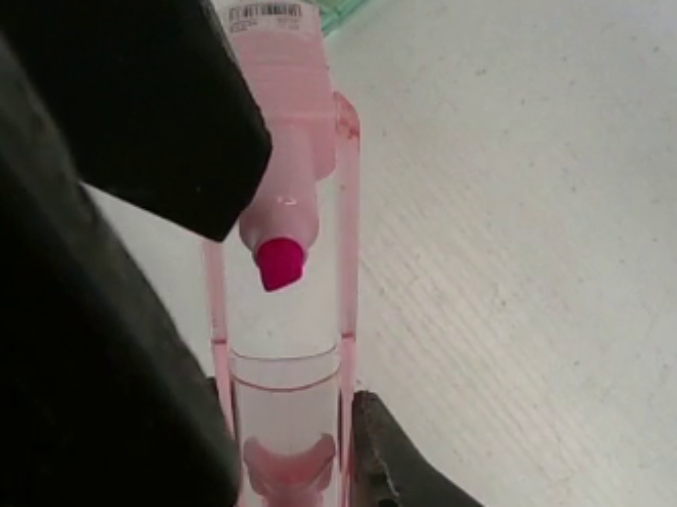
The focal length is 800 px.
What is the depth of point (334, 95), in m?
0.121
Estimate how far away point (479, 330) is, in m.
0.263
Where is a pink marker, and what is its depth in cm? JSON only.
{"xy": [283, 279], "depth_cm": 11.6}
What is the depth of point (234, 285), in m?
0.125
